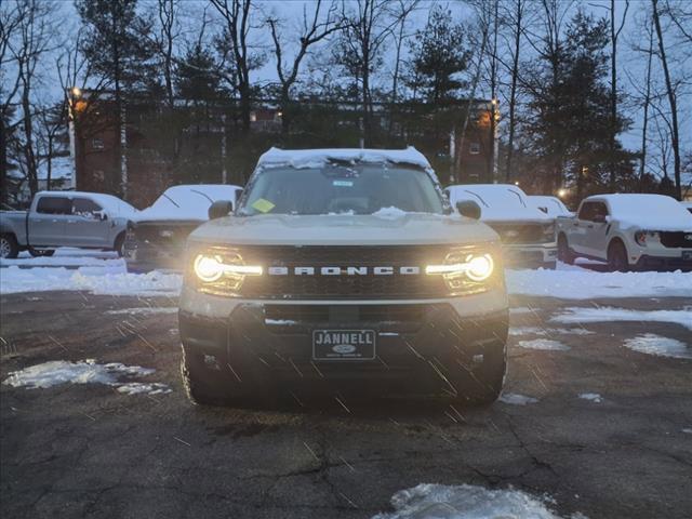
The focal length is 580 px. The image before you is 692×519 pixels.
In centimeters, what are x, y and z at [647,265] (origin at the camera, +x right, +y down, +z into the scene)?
(587, 12, 1140)

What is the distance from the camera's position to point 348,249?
3316mm

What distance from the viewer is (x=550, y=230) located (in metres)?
10.4

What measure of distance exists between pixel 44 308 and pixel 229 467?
6.11 meters

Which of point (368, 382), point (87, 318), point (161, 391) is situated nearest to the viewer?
point (368, 382)

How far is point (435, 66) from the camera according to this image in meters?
32.3

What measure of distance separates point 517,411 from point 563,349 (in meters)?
1.98

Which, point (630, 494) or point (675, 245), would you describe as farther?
point (675, 245)

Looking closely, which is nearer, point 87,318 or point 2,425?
point 2,425

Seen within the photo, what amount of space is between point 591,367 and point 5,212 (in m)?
17.4

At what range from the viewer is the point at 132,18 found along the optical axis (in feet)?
106

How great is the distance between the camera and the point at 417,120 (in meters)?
28.9

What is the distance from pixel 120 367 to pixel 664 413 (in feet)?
13.9

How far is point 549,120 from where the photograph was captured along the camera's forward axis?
33.5 metres

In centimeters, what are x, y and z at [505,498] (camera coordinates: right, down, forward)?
(73, 110, 268)

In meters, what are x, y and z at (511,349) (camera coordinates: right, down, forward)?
(1.59, 0.87, 5.61)

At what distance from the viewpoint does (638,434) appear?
354cm

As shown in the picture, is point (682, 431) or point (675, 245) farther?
point (675, 245)

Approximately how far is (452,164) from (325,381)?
1048 inches

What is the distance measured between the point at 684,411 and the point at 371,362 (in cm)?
230

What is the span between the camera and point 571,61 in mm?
33500

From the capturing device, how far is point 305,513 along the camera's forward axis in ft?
8.62

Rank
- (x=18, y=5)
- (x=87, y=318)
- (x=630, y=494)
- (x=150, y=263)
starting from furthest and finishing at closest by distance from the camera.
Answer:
(x=18, y=5), (x=150, y=263), (x=87, y=318), (x=630, y=494)
